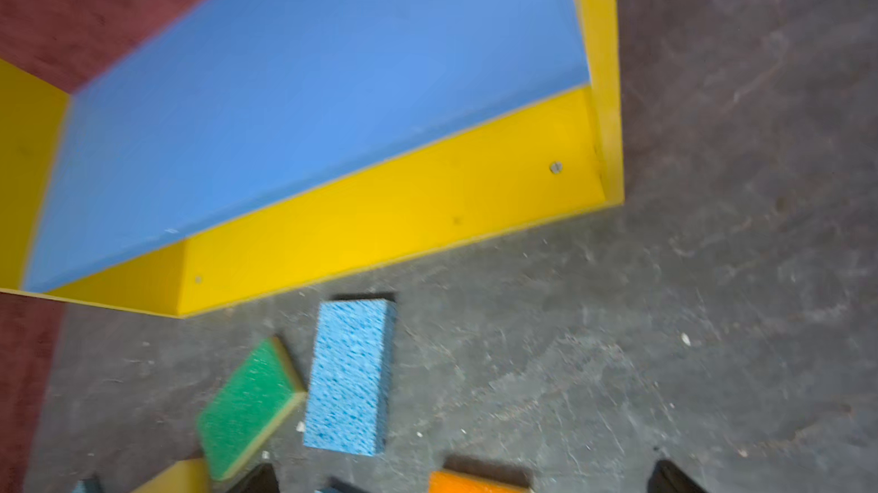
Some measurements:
1. If the blue sponge at <354, 341> were moved to the opposite side of the gripper, would it then be to the left of the gripper from the camera's view?
No.
2. Would the dark-green sponge at <260, 395> have to move leftward in the picture to reach its centre?
No.
3. Seen from the camera, to align the gripper with the blue sponge at <354, 341>, should I move the blue sponge at <354, 341> right or left?
Right.
